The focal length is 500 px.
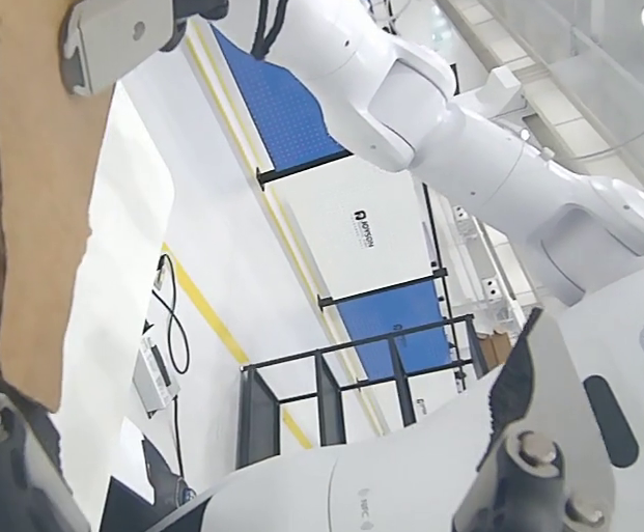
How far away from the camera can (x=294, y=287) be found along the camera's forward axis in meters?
3.756

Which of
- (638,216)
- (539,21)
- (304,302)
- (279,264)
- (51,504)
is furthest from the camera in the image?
(539,21)

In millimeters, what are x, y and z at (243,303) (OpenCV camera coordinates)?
(-421, 199, 2623)

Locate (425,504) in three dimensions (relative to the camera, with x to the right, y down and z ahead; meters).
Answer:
(0.090, 0.207, 0.429)

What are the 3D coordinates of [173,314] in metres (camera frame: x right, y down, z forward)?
(-0.567, 0.186, 1.852)

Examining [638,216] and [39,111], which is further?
[638,216]

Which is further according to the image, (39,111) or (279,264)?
(279,264)

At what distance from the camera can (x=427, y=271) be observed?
4041 millimetres

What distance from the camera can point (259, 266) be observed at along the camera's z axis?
3097 millimetres

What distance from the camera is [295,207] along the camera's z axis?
12.340ft

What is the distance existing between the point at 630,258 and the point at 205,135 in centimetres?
260.3

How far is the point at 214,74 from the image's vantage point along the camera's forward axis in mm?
3120

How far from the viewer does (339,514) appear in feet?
1.529

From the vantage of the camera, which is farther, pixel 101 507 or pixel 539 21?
pixel 539 21

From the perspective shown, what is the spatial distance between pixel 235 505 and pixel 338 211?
332.1cm

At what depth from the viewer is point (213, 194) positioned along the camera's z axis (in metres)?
2.667

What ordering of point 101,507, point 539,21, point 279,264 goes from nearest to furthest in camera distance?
point 101,507
point 279,264
point 539,21

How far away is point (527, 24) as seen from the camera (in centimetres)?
575.5

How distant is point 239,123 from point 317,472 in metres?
3.074

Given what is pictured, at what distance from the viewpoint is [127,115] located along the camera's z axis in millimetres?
638

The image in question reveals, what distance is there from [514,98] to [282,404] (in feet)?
14.935

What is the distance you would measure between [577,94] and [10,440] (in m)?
6.240

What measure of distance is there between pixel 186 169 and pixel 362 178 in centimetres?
160.1
